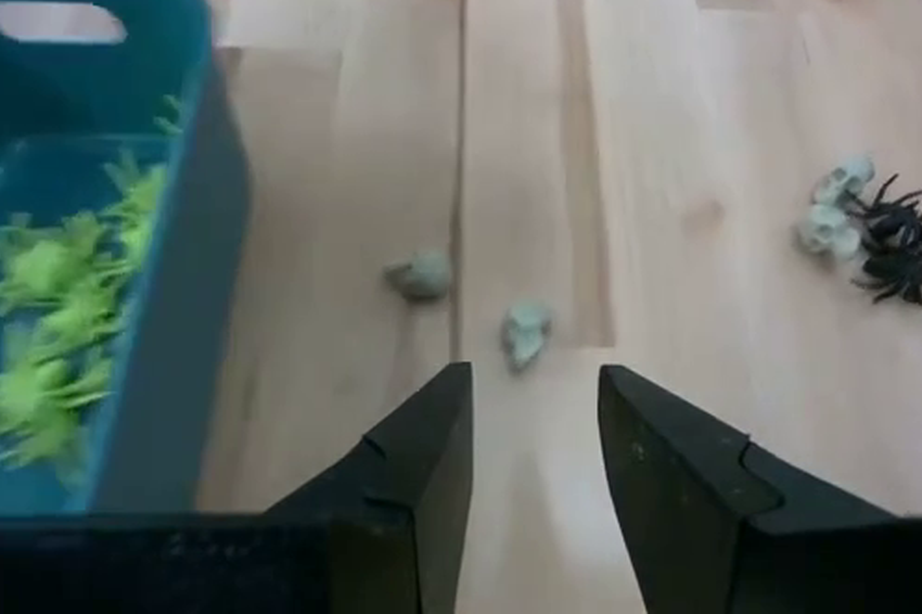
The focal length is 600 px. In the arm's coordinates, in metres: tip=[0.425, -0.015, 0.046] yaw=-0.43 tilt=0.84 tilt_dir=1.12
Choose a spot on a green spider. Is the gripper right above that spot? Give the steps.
Green spider: pixel (43, 255)
Where the gripper would land: (520, 452)
Offset right in the picture ≈ -0.131 m
Offset up in the picture ≈ 0.050 m
Picture right, in the arm's axes = (cos(yaw), sin(yaw)) = (cos(-0.43), sin(-0.43)) = (0.909, -0.417)
Picture up, in the arm's axes = (-sin(yaw), cos(yaw)) = (0.417, 0.909)
Move = offset right · picture right + offset up · picture up = -0.131 · (0.909, -0.417) + 0.050 · (0.417, 0.909) = (-0.098, 0.100) m
Target = tip + move = (0.425, -0.015) + (-0.098, 0.100) = (0.327, 0.085) m
Length of the move = √((-0.098)² + 0.100²) = 0.140 m
Lined up (within 0.02 m)? 0.140 ≥ 0.02, so no
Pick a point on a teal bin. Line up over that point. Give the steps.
Teal bin: pixel (15, 112)
Where the gripper would land: (520, 452)
Offset right in the picture ≈ -0.147 m
Offset up in the picture ≈ 0.092 m
Picture right, in the arm's axes = (cos(yaw), sin(yaw)) = (cos(-0.43), sin(-0.43)) = (0.909, -0.417)
Picture up, in the arm's axes = (-sin(yaw), cos(yaw)) = (0.417, 0.909)
Move = offset right · picture right + offset up · picture up = -0.147 · (0.909, -0.417) + 0.092 · (0.417, 0.909) = (-0.095, 0.145) m
Target = tip + move = (0.425, -0.015) + (-0.095, 0.145) = (0.330, 0.130) m
Length of the move = √((-0.095)² + 0.145²) = 0.173 m
Lined up to begin with (within 0.02 m)? 0.173 ≥ 0.02, so no
